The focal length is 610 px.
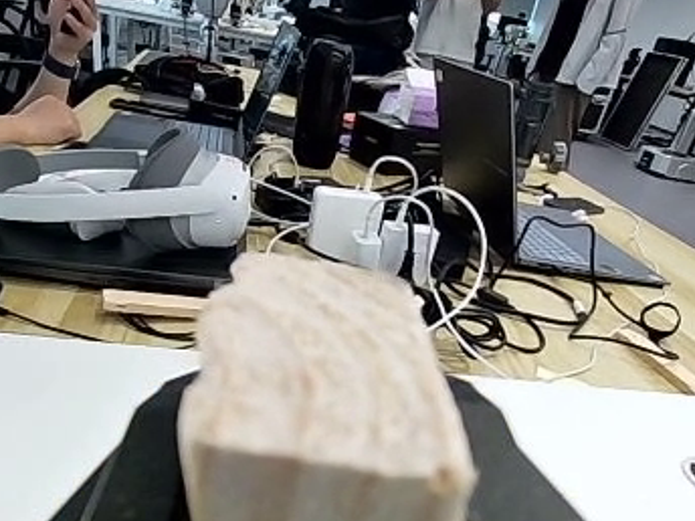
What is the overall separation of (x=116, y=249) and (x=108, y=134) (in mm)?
567

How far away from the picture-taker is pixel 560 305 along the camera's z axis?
788 mm

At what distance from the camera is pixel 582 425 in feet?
1.71

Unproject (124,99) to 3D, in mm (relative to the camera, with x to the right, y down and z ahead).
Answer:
(-486, -341, 1385)

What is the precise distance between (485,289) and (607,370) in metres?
0.17

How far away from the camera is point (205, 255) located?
0.65 m

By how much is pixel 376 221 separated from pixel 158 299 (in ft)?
0.79

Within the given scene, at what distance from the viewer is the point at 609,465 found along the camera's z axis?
473 mm

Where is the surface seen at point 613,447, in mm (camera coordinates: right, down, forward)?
(220, 155, 499)

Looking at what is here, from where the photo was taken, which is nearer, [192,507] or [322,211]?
[192,507]

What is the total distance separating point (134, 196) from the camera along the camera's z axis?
58.0 centimetres

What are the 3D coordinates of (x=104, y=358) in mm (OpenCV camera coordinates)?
(-196, 78, 477)

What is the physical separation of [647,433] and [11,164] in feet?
2.22

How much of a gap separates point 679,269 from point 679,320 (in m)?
0.25

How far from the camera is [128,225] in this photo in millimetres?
611

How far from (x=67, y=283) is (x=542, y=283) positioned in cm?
59.5

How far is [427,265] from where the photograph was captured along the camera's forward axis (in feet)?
2.16

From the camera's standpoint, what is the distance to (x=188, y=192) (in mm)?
591

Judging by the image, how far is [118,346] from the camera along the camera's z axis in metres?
0.50
